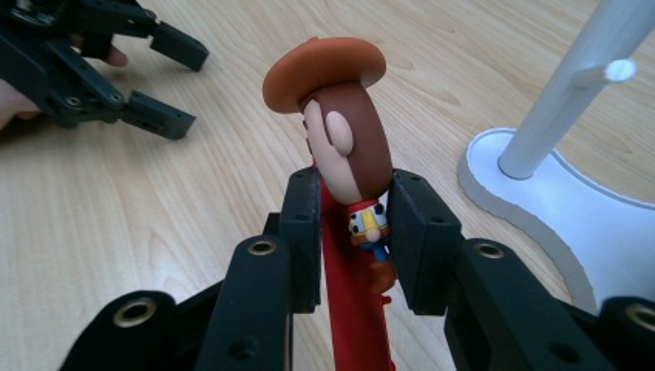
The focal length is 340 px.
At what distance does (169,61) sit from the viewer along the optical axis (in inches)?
11.20

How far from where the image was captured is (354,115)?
0.304 ft

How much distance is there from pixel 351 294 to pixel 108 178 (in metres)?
0.20

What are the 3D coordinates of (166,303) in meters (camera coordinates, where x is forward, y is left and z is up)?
(0.060, 0.029, -0.021)

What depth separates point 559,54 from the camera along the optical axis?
0.27m

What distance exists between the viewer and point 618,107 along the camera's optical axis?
0.24 meters

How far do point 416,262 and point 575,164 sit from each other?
19.4cm

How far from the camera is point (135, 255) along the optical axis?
188 millimetres

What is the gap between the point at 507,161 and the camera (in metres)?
0.19

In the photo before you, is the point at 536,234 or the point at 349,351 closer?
the point at 349,351

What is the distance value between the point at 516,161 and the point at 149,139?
0.775 feet

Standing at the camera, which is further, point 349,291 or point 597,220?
point 597,220

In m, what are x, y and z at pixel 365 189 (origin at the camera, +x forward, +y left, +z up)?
(0.093, -0.011, -0.001)

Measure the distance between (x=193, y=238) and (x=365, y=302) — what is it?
131 mm

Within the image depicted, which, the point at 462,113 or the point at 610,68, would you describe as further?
the point at 462,113

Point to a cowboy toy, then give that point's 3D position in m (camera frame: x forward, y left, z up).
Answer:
[345,155], at (0.092, -0.005, 0.008)

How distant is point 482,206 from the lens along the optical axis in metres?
0.19

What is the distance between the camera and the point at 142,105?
203mm
